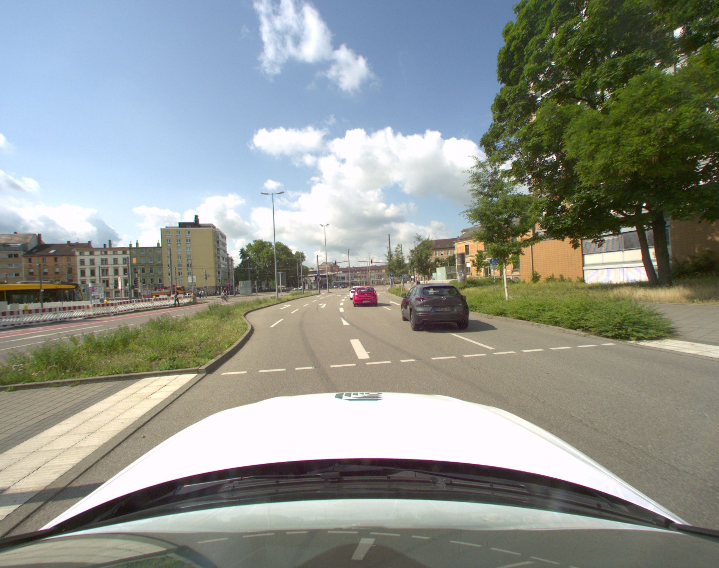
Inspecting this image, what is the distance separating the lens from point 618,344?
6542 mm

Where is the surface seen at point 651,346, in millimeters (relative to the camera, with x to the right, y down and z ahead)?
(6211, 1311, 6275)

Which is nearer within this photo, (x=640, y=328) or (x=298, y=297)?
(x=640, y=328)

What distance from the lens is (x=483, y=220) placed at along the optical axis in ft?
39.7

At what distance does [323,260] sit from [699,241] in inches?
1787

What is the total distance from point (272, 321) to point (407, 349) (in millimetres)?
8193

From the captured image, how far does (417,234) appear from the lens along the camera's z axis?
77.7 ft

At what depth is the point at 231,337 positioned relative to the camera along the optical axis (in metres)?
8.30

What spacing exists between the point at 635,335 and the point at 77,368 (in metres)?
12.0

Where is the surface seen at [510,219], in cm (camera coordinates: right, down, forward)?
(652, -274, 1262)

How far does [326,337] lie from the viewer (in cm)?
848

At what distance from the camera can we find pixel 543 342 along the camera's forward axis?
7021 mm

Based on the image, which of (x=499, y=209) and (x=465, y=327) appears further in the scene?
(x=499, y=209)

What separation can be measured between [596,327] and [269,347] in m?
8.34

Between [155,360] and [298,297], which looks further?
[298,297]

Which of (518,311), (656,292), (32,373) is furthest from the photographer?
(656,292)

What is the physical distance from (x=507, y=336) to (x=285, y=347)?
587 cm

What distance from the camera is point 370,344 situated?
24.8ft

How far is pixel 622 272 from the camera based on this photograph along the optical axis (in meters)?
24.5

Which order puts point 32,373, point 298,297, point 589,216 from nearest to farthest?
point 32,373, point 589,216, point 298,297

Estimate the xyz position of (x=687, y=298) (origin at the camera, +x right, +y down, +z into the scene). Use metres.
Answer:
(12.76, 0.56, 11.46)

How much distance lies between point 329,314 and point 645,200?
1429 cm

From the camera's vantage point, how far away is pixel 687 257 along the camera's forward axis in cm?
2098
